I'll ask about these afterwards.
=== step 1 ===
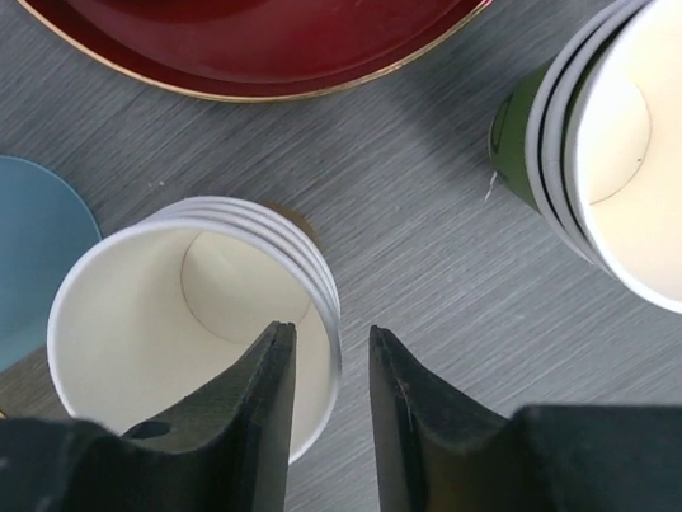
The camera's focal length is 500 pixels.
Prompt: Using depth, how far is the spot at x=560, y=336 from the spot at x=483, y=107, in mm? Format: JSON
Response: {"result_mm": 134}

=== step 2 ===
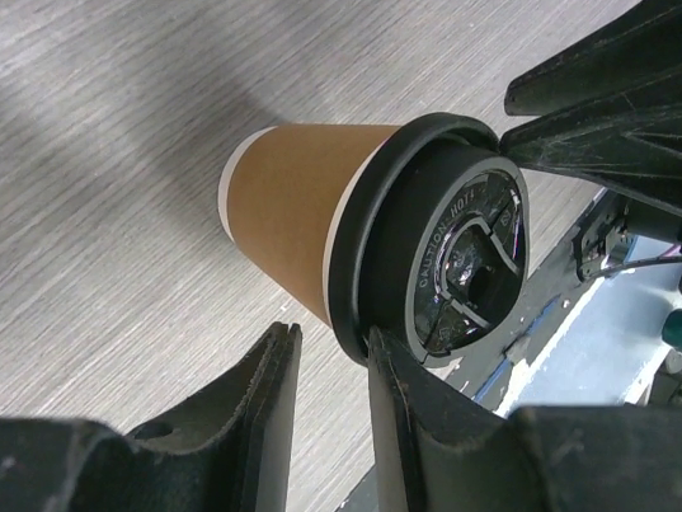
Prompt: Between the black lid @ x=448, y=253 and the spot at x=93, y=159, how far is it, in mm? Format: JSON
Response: {"result_mm": 127}

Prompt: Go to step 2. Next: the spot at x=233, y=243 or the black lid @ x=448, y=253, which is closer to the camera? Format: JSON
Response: {"result": "black lid @ x=448, y=253"}

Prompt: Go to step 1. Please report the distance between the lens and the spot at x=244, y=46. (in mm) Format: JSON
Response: {"result_mm": 247}

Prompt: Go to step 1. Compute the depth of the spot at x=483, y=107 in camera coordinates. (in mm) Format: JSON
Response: {"result_mm": 254}

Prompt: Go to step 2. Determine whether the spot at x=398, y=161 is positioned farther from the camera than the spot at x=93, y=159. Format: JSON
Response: {"result": false}

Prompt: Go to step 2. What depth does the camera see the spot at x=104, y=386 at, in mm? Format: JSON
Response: {"result_mm": 205}

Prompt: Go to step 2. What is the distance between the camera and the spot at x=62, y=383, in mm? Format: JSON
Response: {"result_mm": 192}

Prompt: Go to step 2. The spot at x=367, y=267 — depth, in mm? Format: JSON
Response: {"result_mm": 139}

